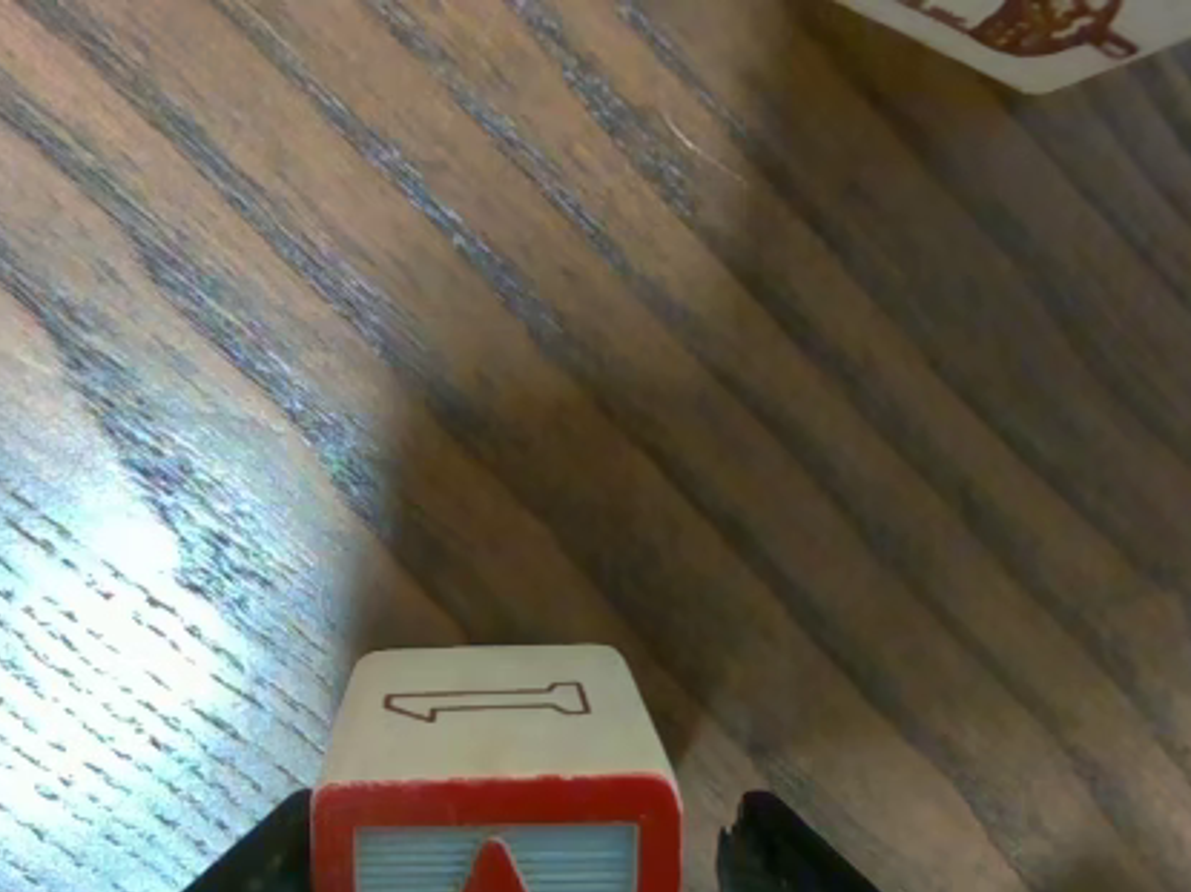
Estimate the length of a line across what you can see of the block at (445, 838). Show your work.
Real size: about 2.9 cm
Endpoints: (314, 838), (678, 838)
Size in pixels = 678 - 314 = 364 px
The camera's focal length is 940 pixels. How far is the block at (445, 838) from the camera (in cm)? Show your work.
Depth = focal length * real size / size in pixels = 940 * 2.9 / 364 = 7.5 cm
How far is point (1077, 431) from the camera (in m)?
0.10
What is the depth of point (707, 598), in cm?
10.4
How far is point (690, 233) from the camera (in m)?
0.10
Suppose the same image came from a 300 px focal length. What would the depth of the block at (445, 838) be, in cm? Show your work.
Depth = focal length * real size / size in pixels = 300 * 2.9 / 364 = 2.4 cm
